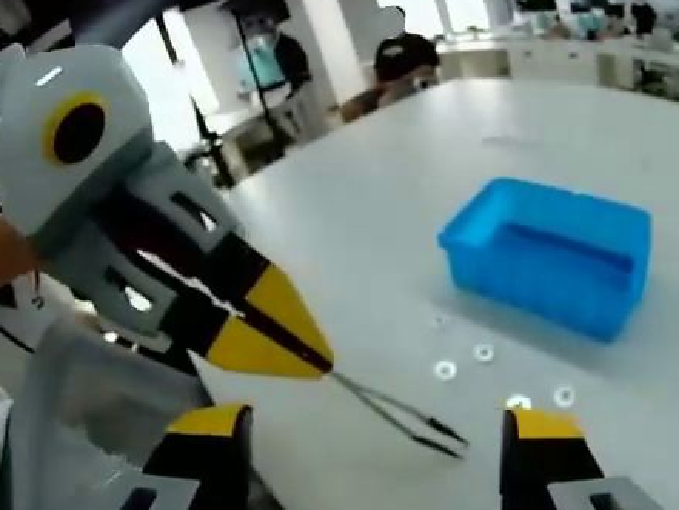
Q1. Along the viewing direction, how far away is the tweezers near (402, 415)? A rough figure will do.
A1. The tweezers near (402, 415) sits about 20 centimetres away.

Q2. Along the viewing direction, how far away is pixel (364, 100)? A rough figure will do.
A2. Pixel (364, 100) sits about 217 centimetres away.

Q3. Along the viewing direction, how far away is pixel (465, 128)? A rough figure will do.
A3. Pixel (465, 128) sits about 59 centimetres away.

